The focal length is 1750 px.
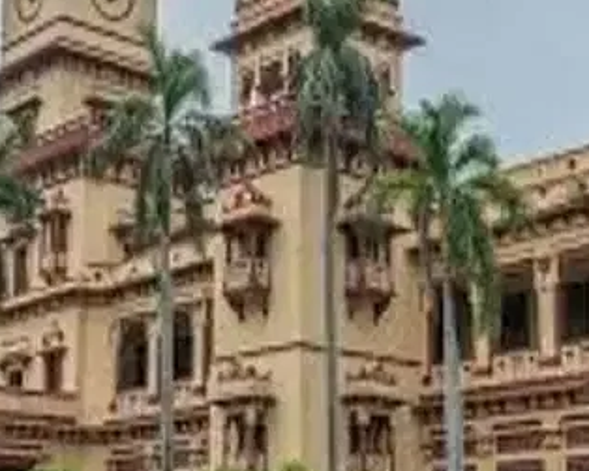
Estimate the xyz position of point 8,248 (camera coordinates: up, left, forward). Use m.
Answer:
(-0.49, 10.50, 63.78)

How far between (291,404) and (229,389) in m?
2.22

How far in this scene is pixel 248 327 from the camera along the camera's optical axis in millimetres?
50360

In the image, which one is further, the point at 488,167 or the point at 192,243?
the point at 192,243

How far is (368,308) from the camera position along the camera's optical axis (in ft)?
162

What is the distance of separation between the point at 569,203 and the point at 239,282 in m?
9.73

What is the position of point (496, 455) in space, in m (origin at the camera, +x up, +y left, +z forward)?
(-5.92, -5.43, 47.65)

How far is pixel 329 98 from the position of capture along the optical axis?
4387cm

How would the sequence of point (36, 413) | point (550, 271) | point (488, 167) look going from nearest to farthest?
point (488, 167), point (550, 271), point (36, 413)

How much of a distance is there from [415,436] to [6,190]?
13.6 metres

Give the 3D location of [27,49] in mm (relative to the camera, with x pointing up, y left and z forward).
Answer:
(6893, 9918, 64373)

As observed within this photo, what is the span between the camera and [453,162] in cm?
3992

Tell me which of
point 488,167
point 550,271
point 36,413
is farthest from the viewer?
point 36,413

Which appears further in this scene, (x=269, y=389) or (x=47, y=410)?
(x=47, y=410)

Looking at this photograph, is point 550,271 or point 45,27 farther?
point 45,27

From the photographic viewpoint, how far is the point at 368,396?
157ft

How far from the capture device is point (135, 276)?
188 feet

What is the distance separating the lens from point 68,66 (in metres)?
62.7

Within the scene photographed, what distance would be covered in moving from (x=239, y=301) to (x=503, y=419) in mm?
8371

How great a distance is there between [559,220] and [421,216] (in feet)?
25.7

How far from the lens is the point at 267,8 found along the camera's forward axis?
53.9 meters

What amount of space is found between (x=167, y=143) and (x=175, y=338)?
13.7m

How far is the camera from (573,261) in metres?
47.4
